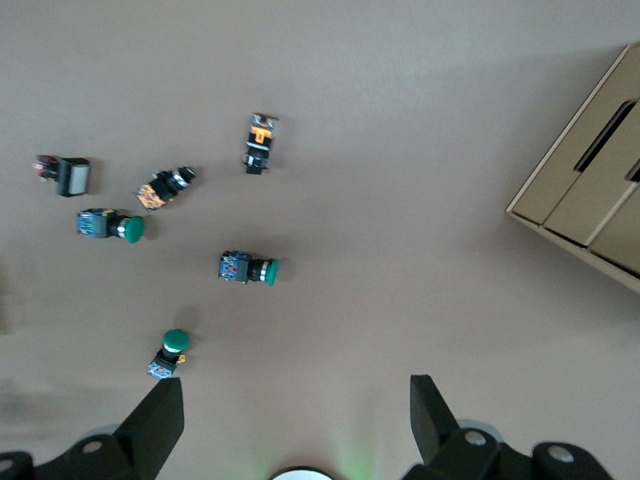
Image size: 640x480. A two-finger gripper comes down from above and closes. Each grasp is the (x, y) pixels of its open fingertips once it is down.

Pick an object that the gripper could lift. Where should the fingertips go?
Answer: [[154, 344], [190, 361]]

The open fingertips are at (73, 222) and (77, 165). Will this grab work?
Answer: No

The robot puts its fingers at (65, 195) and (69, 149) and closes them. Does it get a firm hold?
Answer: Yes

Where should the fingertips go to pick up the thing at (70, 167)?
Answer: [[59, 198], [80, 144]]

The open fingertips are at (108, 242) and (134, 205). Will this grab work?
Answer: Yes

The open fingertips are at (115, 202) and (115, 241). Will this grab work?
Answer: Yes

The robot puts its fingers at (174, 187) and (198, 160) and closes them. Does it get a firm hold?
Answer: No

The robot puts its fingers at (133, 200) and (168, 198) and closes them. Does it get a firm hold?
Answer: No

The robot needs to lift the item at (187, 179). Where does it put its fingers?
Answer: [[154, 166], [183, 201]]

